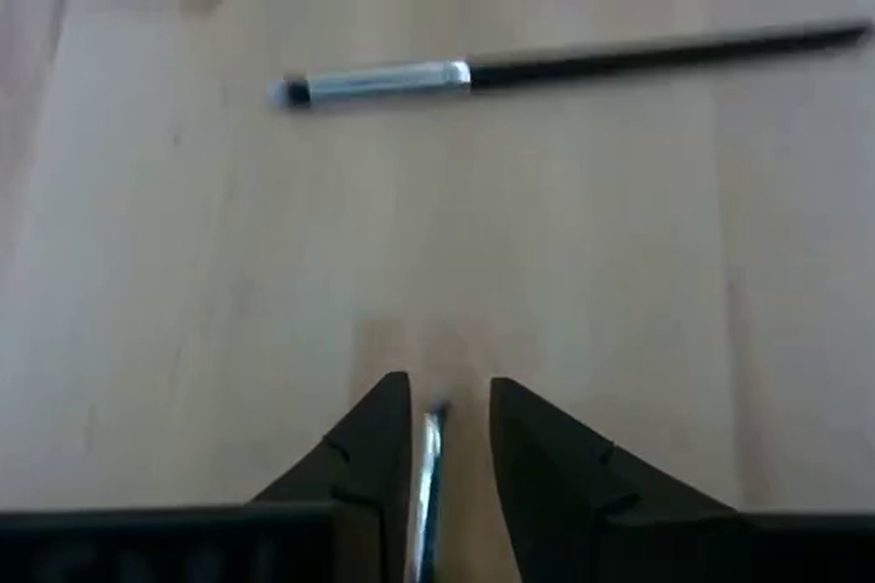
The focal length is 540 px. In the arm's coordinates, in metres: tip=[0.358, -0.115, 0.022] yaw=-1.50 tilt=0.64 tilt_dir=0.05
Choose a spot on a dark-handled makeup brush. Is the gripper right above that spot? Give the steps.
Dark-handled makeup brush: at (472, 75)
Going straight down, the gripper lands at: (452, 405)
Offset right in the picture ~ 0.007 m
Offset up in the picture ~ 0.082 m
Picture right, in the arm's axes = (cos(yaw), sin(yaw)) = (cos(-1.50), sin(-1.50)) = (0.071, -0.997)
Picture up, in the arm's axes = (-sin(yaw), cos(yaw)) = (0.997, 0.071)
Move = offset right * picture right + offset up * picture up = 0.007 * (0.071, -0.997) + 0.082 * (0.997, 0.071) = (0.082, -0.001) m
New position = tip + move = (0.358, -0.115) + (0.082, -0.001) = (0.440, -0.116) m
Length of the move = sqrt(0.082**2 + (-0.001)**2) = 0.082 m
Lined up (within 0.02 m)? 0.082 >= 0.02, so no
